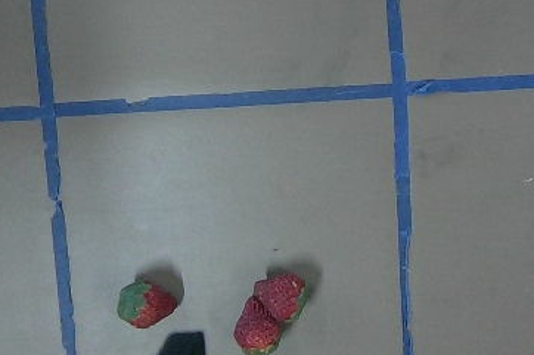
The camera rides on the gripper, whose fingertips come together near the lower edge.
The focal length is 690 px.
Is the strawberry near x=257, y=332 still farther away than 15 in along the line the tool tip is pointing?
no
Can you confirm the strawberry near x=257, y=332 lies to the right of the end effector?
no
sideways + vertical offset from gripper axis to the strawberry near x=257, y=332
3.3 in left, 5.2 in down
